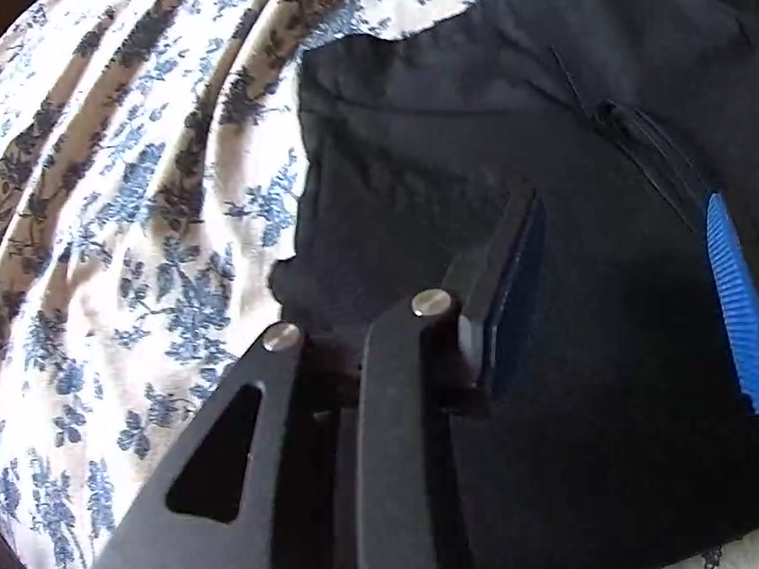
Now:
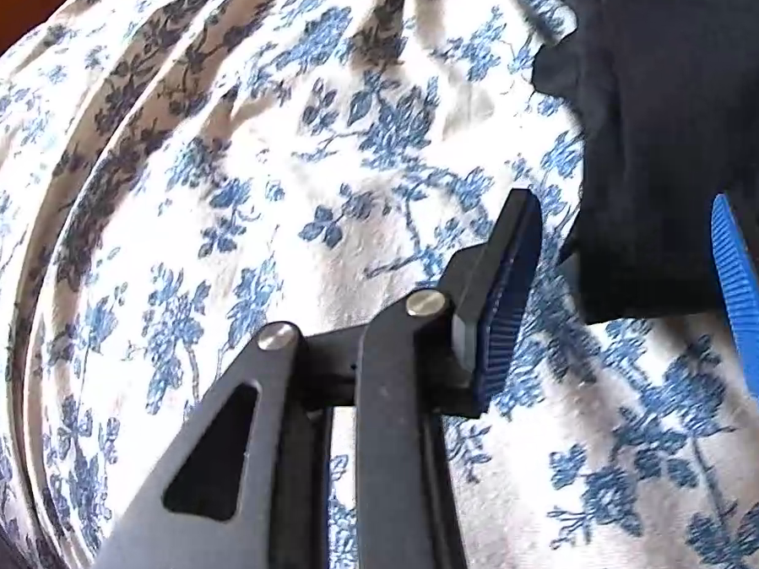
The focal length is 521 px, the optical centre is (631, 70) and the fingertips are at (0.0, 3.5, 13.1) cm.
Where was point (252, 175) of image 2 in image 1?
[85, 358]
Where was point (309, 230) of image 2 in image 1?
[124, 438]
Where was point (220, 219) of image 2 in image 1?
[66, 408]
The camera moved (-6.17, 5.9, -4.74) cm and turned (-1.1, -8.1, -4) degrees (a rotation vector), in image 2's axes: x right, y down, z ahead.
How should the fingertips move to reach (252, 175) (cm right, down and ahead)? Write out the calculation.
In image 1: (85, 358)
Lens distortion: too large to triangulate
Depth by eye ~ 17.3 cm
Right of the camera ~ -15.9 cm
Down from the camera ~ 4.4 cm
From the fingertips = (right, down, depth) - fingertips = (-15.9, 4.4, 17.3) - (0.0, 3.5, 13.1) = (-15.9, 0.9, 4.2) cm
Would closing now pinch that exact spot? no
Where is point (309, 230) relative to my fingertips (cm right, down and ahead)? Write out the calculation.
In image 1: (124, 438)
Lens distortion: too large to triangulate
Depth by eye ~ 15.0 cm
Right of the camera ~ -11.2 cm
Down from the camera ~ 5.6 cm
From the fingertips = (right, down, depth) - fingertips = (-11.2, 5.6, 15.0) - (0.0, 3.5, 13.1) = (-11.2, 2.1, 1.9) cm
Would closing now pinch that exact spot? no
